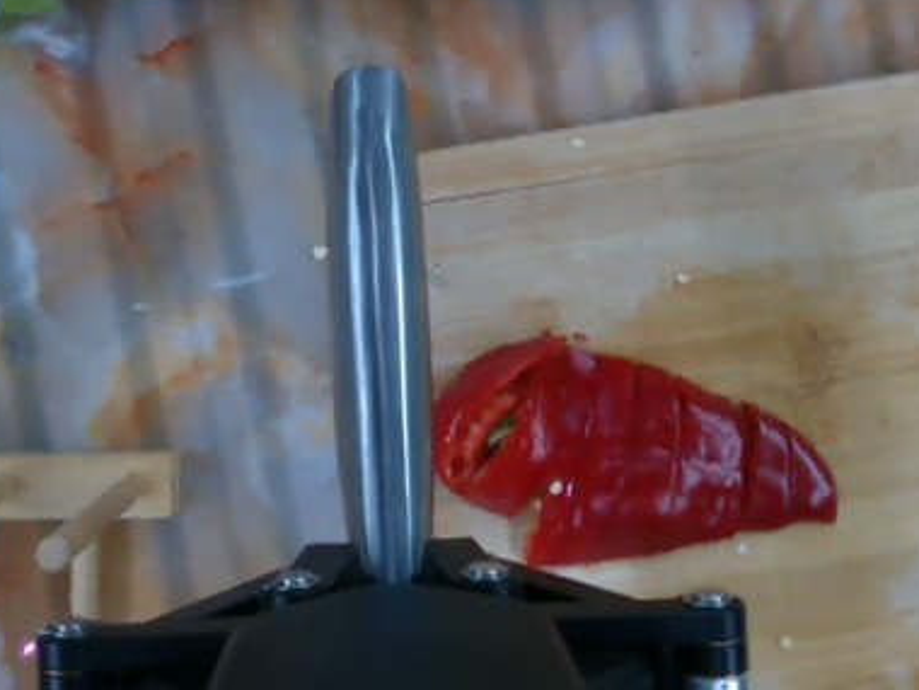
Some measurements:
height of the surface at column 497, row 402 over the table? Its height is 34 mm.
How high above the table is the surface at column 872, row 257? It's 17 mm up.
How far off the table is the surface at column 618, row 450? It's 31 mm up.
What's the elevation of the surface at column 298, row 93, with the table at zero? Its height is 0 mm.
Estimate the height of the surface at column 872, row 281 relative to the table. Its height is 17 mm.
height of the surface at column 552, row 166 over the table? It's 17 mm up.
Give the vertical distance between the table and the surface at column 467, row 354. Its height is 17 mm.
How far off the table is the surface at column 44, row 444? It's 0 mm up.
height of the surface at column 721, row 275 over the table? Its height is 17 mm.
